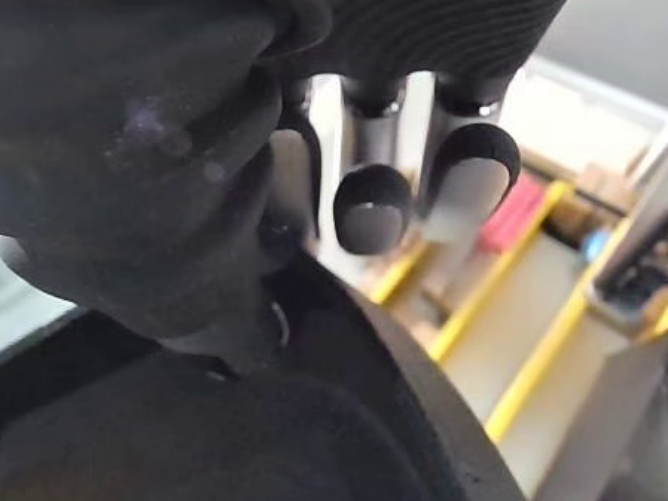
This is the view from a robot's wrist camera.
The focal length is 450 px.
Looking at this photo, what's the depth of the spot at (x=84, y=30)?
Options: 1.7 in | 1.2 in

1.7 in

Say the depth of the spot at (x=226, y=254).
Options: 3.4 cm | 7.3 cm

7.3 cm

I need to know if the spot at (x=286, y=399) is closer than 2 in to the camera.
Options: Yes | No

No

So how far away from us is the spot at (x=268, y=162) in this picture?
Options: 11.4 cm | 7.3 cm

7.3 cm

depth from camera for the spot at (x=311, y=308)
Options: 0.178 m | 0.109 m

0.109 m

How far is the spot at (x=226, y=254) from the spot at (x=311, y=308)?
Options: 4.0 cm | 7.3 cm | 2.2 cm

4.0 cm

